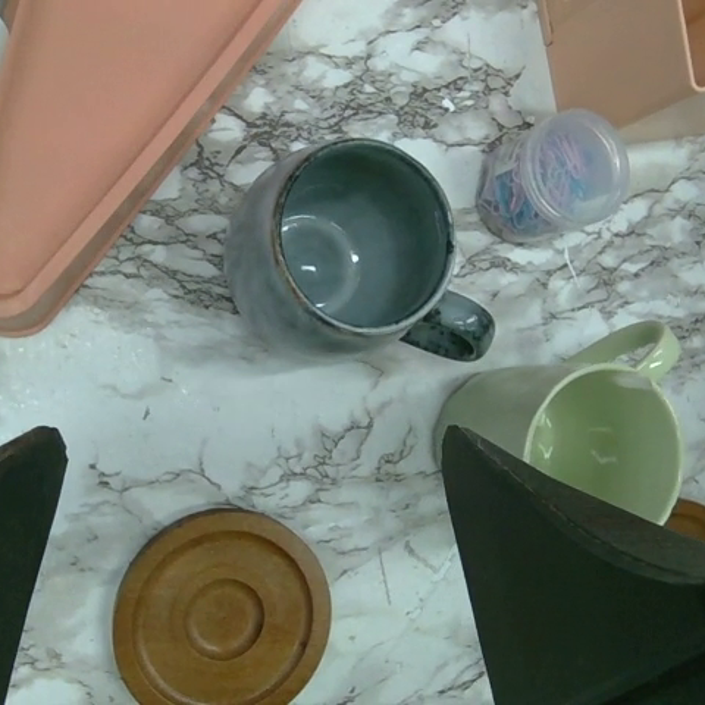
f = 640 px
Q: After img = np.fliplr(img), which side of the grey-blue mug at (338, 243) is the pale green mug at (576, 414) on, right or left?
A: left
Q: To close the gap between the pale green mug at (576, 414) and the grey-blue mug at (338, 243) by moving only the pale green mug at (576, 414), which way should the arm slide it in the image, left or right?
A: left
